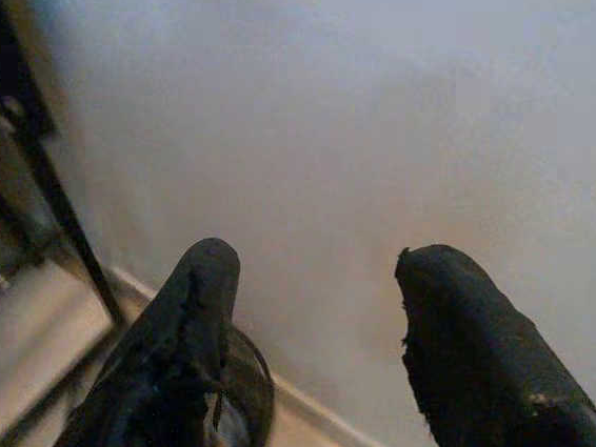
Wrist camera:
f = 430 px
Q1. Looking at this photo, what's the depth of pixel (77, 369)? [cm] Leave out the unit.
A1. 72.5

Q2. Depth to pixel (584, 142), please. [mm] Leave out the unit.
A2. 201

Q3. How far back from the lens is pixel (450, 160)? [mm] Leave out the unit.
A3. 247

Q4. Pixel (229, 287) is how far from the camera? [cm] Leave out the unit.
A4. 8.9

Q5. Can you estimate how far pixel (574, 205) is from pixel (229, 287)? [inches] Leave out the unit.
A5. 8.3

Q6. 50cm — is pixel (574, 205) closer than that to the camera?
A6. yes

